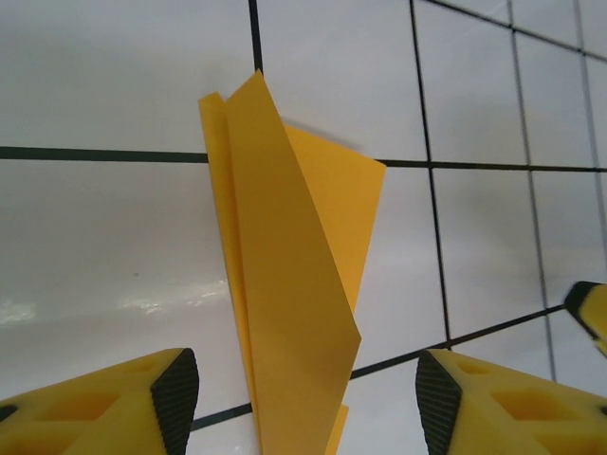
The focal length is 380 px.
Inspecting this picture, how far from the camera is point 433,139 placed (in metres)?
0.213

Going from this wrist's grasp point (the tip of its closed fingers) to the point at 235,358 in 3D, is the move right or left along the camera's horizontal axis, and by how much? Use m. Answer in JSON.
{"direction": "left", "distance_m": 0.027}

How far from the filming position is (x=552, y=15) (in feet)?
0.960

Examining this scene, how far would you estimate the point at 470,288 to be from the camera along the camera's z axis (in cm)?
21.9

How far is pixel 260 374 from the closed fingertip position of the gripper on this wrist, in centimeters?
5.6

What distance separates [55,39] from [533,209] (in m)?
0.282

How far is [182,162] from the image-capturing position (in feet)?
0.470

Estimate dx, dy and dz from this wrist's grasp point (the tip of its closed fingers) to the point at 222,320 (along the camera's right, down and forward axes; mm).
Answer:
(-32, 1, 52)

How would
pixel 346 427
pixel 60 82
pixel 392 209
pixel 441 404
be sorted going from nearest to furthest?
pixel 441 404
pixel 60 82
pixel 346 427
pixel 392 209

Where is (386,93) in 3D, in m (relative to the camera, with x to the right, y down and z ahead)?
(0.045, -0.072, 0.198)

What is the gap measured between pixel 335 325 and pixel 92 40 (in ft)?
0.423

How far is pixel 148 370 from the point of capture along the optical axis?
7.9cm

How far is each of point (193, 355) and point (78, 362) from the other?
5.6 cm

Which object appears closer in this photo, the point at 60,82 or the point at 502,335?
the point at 60,82

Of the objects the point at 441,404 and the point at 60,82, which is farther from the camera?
the point at 60,82

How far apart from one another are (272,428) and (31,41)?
15.8 centimetres

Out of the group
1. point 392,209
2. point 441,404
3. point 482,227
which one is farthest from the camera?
point 482,227

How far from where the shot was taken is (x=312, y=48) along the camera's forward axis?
6.97 inches

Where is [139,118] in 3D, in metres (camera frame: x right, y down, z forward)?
(-0.059, -0.041, 0.137)

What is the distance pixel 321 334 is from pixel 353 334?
0.041ft

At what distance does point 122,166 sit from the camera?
133 millimetres

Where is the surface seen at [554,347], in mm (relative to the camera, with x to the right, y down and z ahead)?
(175, 82, 257)

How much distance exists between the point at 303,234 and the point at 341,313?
0.029m

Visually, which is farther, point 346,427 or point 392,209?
point 392,209

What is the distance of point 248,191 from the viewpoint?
0.140 meters

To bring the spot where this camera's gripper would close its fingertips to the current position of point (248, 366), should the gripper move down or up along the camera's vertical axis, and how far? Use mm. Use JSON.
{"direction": "down", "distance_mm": 20}

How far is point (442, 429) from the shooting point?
78 mm
